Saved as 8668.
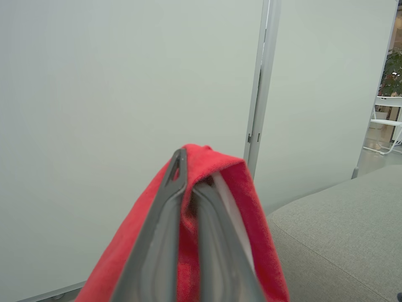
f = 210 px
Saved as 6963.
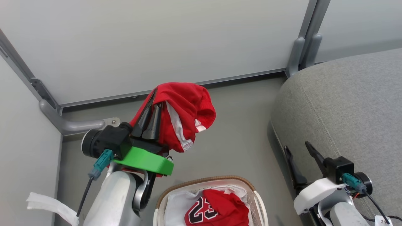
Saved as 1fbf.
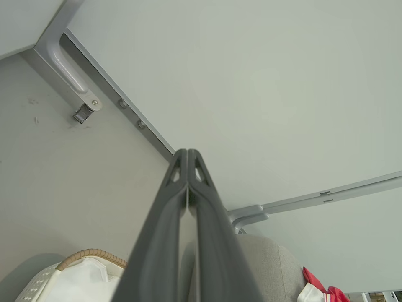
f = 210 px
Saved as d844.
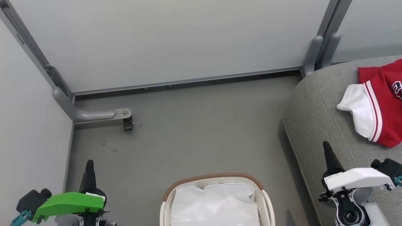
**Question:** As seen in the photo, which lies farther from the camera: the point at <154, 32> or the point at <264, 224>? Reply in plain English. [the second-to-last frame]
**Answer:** My answer is the point at <264, 224>.

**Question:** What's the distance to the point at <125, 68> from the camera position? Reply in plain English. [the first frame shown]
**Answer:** Around 18.6 in.

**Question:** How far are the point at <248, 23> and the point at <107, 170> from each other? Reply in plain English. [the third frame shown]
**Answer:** The distance is about 20.9 in.

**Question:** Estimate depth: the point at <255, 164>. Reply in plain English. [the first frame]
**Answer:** Somewhere near 33.4 in.

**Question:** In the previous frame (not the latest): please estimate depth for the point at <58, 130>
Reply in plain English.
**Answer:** Its depth is about 19.2 in.

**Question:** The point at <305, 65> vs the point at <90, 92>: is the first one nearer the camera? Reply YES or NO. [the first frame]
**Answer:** NO

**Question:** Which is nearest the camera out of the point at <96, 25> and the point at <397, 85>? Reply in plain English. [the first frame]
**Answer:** The closer one is the point at <96, 25>.

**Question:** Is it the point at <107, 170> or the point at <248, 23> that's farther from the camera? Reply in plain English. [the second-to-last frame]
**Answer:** The point at <107, 170>.

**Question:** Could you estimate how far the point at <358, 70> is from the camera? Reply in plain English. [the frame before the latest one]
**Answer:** Depth: 20.0 in.

